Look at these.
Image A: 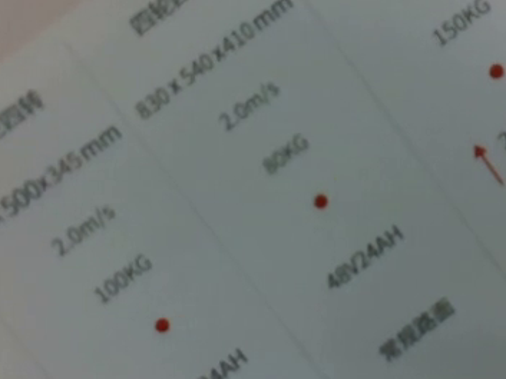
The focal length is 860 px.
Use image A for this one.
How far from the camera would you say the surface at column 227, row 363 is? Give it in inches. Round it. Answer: 4 in
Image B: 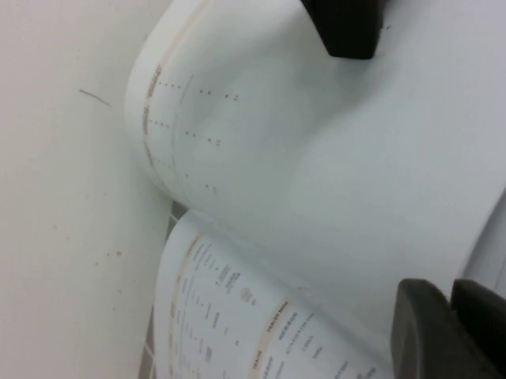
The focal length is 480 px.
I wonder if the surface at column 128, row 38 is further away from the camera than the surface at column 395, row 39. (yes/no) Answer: Yes
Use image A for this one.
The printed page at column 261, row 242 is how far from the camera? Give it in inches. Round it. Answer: 4 in
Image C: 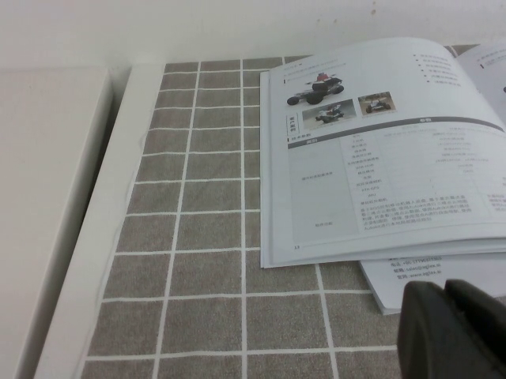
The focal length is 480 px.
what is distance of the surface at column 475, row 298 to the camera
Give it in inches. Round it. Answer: 4 in
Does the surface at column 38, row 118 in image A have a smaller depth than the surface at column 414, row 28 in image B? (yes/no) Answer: Yes
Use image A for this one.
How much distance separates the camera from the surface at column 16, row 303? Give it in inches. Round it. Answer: 4 in
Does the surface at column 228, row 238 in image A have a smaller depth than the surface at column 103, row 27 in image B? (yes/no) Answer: Yes
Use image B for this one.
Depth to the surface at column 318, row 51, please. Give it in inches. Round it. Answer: 9 in
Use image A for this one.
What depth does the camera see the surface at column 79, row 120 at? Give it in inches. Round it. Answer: 4 in
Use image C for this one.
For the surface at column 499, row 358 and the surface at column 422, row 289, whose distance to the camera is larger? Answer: The surface at column 422, row 289
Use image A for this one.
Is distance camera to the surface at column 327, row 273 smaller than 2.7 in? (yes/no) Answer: No
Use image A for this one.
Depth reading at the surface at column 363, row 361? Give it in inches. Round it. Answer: 4 in
